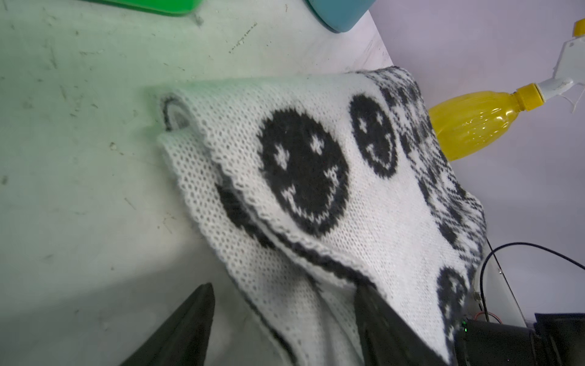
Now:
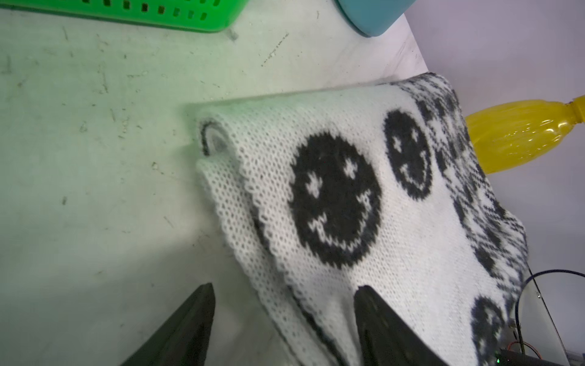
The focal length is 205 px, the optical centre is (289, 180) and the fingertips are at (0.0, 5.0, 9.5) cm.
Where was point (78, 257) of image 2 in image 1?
[23, 240]
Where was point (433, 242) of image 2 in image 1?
[400, 217]
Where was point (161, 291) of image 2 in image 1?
[122, 273]
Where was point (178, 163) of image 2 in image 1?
[140, 144]
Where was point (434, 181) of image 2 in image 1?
[399, 161]
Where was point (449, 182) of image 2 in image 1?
[413, 164]
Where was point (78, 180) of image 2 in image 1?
[23, 158]
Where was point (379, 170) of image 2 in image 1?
[345, 148]
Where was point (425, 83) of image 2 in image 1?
[389, 73]
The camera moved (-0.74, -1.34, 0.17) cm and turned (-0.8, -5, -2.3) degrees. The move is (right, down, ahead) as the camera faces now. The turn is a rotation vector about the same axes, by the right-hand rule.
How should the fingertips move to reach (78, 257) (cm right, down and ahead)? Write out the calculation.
In image 1: (23, 240)
Lens distortion: small
With the camera's turn undone = (23, 240) rotated by (0.8, 5, 2.3) degrees = (65, 222)
Shift in y = 222 − 257 = -35 px
Pixels from centre = 222 − 180 = 42 px
Depth = (focal length × move down − pixels from centre × move ahead) / shift = (205 × (-1.34) − 42 × 0.17) / (-35) = (-274.7 − 7.14) / (-35) = -281.84 / (-35) = 8.1 cm
Right of the camera ≈ -8.4 cm
Down from the camera ≈ 2.9 cm
Offset = (right, down, depth) − fingertips = (-8.4, 2.9, 8.1) − (0.0, 5.0, 9.5) = (-8.4, -2.1, -1.4) cm
Between the fingers? no
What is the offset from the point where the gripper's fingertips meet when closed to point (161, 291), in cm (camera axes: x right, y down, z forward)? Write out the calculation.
In image 1: (122, 273)
Lens distortion: small
With the camera's turn undone = (122, 273) rotated by (0.8, 5, 2.3) degrees = (147, 258)
Shift in y = 258 − 291 = -33 px
Pixels from centre = 258 − 180 = 78 px
Depth = (focal length × move down − pixels from centre × move ahead) / shift = (205 × (-1.34) − 78 × 0.17) / (-33) = (-274.7 − 13.26) / (-33) = -287.96 / (-33) = 8.7 cm
Right of the camera ≈ -5.5 cm
Down from the camera ≈ 4.5 cm
Offset = (right, down, depth) − fingertips = (-5.5, 4.5, 8.7) − (0.0, 5.0, 9.5) = (-5.5, -0.5, -0.8) cm
Between the fingers? no
